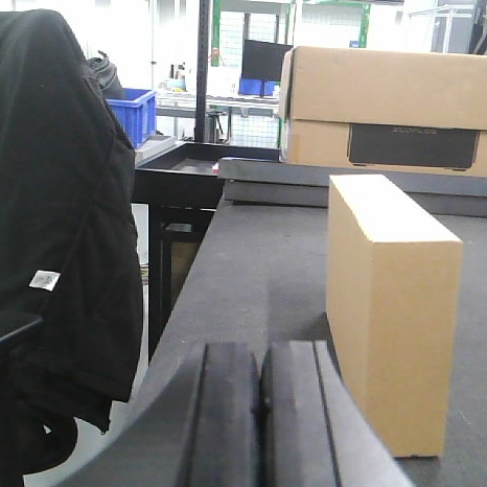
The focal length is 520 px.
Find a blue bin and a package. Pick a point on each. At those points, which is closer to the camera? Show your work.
Blue bin: at (135, 110), depth ≈ 178.5 cm
Package: at (444, 114), depth ≈ 100.4 cm
Comparison: 100.4 < 178.5
Answer: package
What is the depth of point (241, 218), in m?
0.937
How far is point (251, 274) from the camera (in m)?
0.666
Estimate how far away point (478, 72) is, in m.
0.980
